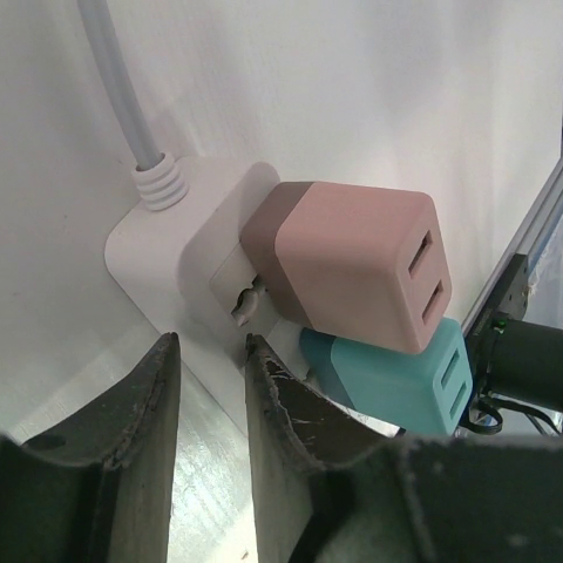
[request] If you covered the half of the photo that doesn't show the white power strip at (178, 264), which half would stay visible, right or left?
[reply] Left
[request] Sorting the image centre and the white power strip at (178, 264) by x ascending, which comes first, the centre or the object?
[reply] The object
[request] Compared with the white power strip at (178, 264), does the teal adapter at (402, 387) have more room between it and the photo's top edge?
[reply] Yes
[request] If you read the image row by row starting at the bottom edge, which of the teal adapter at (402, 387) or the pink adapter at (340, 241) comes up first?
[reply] The teal adapter
